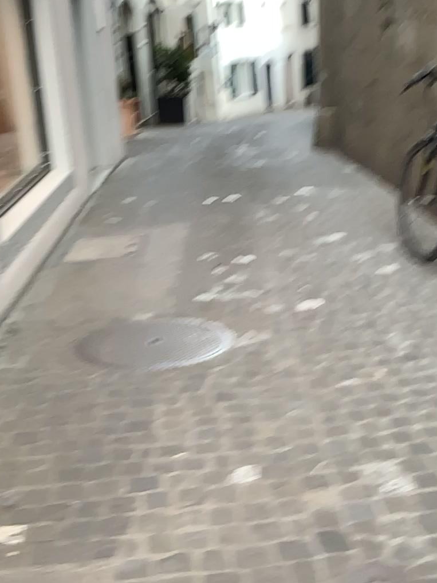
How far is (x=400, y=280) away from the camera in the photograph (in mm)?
4765

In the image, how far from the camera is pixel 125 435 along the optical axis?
333 centimetres

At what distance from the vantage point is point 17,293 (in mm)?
4857

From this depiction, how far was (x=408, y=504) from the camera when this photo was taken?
270 centimetres

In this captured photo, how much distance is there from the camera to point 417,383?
3.50 m

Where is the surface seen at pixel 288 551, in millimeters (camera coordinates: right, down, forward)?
(194, 721, 2545)

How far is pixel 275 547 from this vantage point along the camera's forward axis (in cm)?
257

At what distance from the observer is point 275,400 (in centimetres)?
350

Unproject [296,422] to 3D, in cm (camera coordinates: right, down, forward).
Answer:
(28, 47, 330)

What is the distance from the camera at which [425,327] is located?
406 centimetres

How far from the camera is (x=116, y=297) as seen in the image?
4873mm

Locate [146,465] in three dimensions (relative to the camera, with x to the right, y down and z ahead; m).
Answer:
(-0.24, 0.58, 3.10)
